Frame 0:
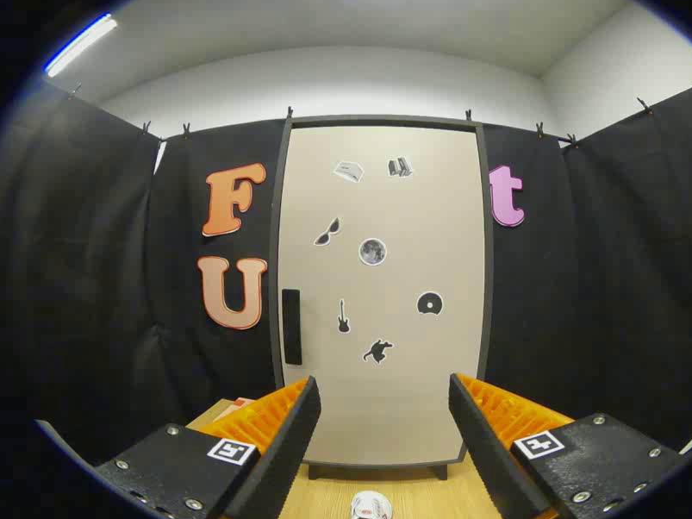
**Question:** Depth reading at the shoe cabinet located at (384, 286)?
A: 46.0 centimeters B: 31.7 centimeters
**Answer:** A

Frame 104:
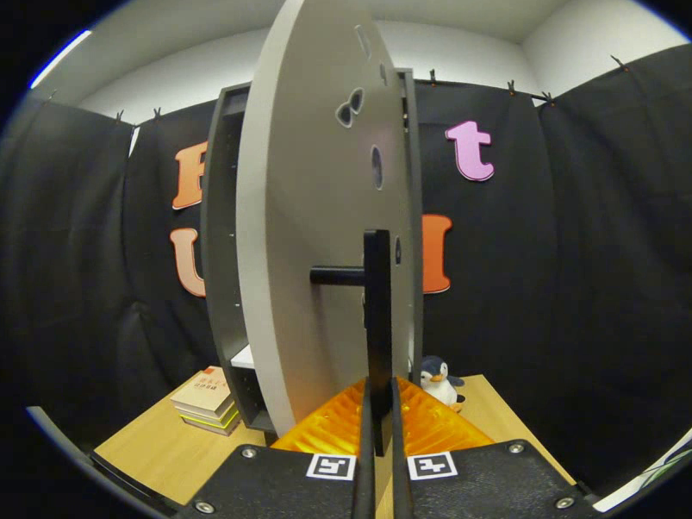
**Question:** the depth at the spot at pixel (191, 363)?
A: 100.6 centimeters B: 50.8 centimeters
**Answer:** A

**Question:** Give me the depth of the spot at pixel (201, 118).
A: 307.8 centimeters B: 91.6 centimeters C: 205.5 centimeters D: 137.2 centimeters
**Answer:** B

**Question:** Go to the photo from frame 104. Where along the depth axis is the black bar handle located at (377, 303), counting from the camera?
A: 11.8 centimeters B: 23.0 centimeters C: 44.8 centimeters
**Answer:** A

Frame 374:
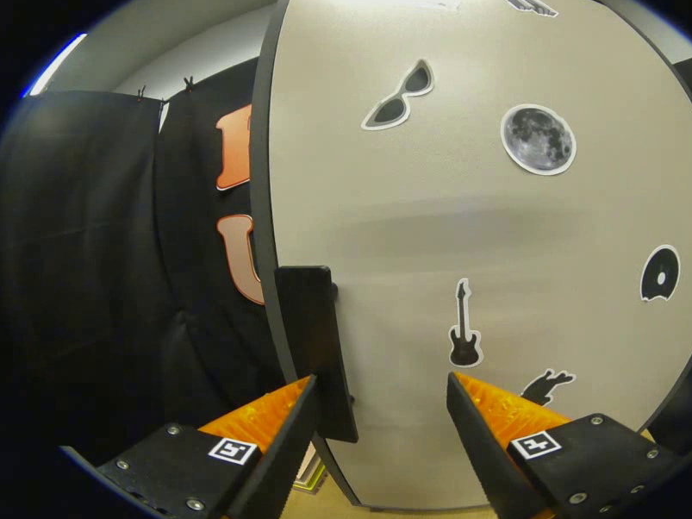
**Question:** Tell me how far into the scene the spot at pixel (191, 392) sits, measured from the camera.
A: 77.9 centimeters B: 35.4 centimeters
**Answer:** A

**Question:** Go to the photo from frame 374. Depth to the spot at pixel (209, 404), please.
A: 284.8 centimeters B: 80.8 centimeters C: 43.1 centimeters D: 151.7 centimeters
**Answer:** B

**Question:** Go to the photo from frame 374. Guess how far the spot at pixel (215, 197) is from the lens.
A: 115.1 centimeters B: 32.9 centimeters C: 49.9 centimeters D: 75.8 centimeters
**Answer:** D

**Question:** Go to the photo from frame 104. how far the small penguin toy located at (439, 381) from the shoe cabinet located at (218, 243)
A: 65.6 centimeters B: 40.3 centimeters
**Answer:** A

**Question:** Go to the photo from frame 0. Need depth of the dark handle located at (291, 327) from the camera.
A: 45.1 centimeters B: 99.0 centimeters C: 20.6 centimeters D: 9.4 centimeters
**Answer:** A

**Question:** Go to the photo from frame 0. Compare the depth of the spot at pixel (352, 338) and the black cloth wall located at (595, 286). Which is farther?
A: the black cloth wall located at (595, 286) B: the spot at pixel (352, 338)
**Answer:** A

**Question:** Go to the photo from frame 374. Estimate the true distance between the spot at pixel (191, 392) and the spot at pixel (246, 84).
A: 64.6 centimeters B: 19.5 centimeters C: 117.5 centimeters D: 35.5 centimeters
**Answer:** C

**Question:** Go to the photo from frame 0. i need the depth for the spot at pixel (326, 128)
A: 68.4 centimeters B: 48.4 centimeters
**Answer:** B

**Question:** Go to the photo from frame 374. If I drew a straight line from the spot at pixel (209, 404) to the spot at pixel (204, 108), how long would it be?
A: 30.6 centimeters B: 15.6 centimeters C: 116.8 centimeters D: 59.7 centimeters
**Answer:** C

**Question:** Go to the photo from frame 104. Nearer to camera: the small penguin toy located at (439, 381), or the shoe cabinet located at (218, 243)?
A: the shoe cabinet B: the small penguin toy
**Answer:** A

